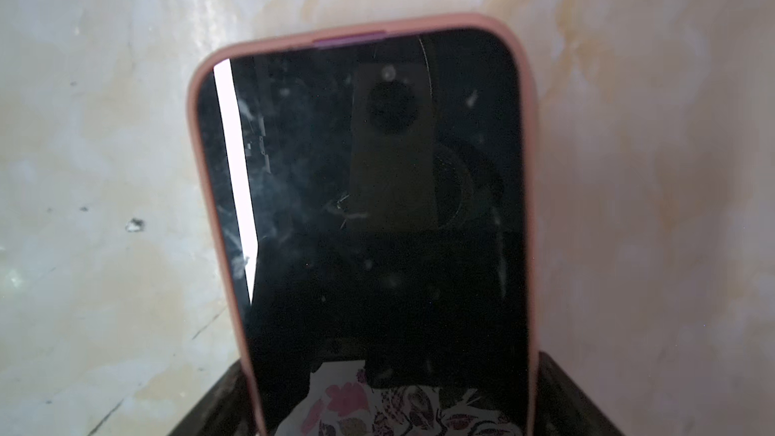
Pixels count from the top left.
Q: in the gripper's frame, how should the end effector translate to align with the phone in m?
left by 0.012 m, up by 0.025 m

